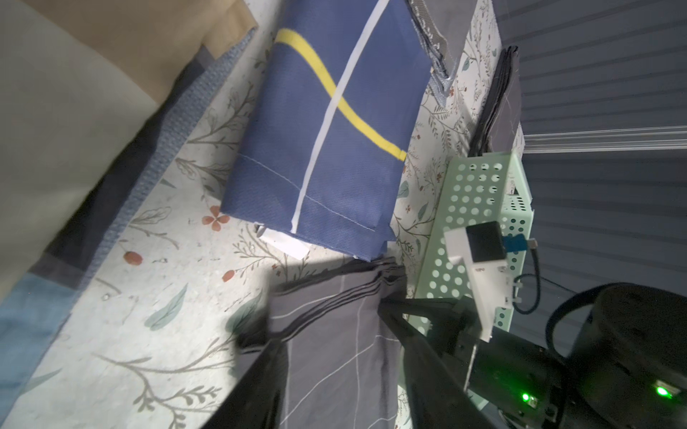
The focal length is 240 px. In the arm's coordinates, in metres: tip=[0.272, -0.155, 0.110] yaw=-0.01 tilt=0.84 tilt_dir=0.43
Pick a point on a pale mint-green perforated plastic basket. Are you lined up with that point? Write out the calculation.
Pale mint-green perforated plastic basket: at (476, 200)
Spot straight below the gripper: (241, 278)
Offset right in the picture ≈ 0.283 m
Offset up in the picture ≈ 0.034 m
Picture right, in the arm's axes = (cos(yaw), sin(yaw)) = (cos(-0.01), sin(-0.01)) = (1.000, -0.010)
Picture up, in the arm's axes = (-sin(yaw), cos(yaw)) = (0.010, 1.000)
Move = offset right * picture right + offset up * picture up = 0.283 * (1.000, -0.010) + 0.034 * (0.010, 1.000) = (0.283, 0.031) m
Goal = tip + move = (0.272, -0.155) + (0.283, 0.031) = (0.555, -0.124) m
Length of the move = sqrt(0.283^2 + 0.031^2) = 0.285 m
Lined up (within 0.02 m)? 0.285 >= 0.02, so no
